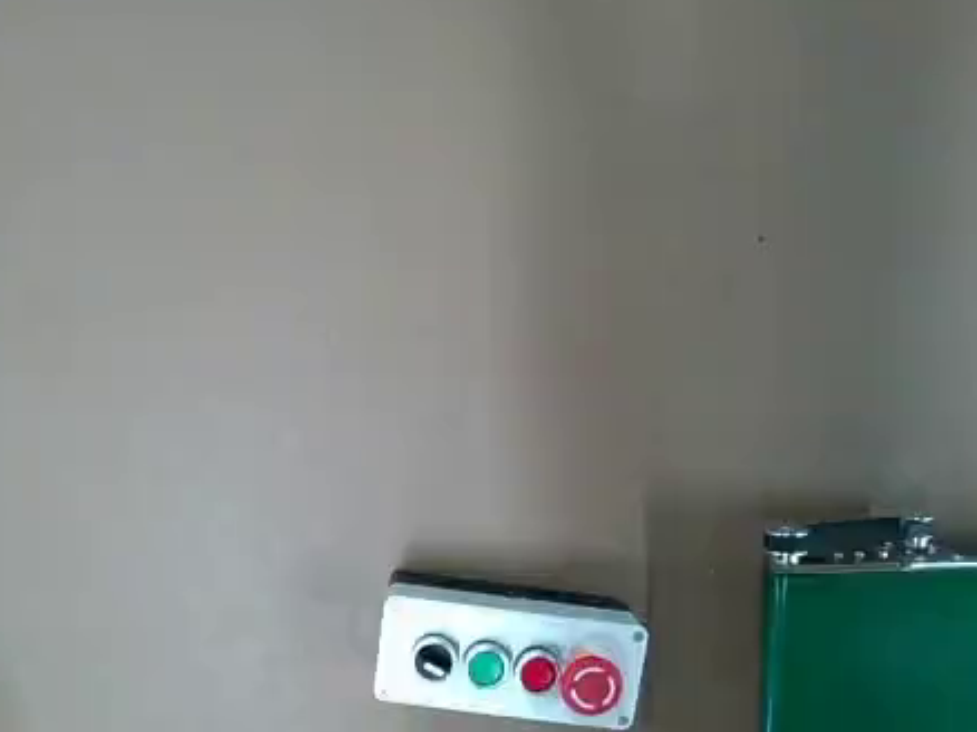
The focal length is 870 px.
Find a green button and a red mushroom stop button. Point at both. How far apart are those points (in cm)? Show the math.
Green button: pixel (485, 663), depth ≈ 54.6 cm
Red mushroom stop button: pixel (594, 684), depth ≈ 53.9 cm
Gap across the image ≈ 6.9 cm
Depth gap = 54.6 - 53.9 = 0.7 cm
Distance = √(gap across the image² + depth gap²) = √(6.9² + 0.7²) = 6.9 cm
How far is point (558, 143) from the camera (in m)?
0.569
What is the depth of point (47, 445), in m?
0.598
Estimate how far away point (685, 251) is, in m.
0.581
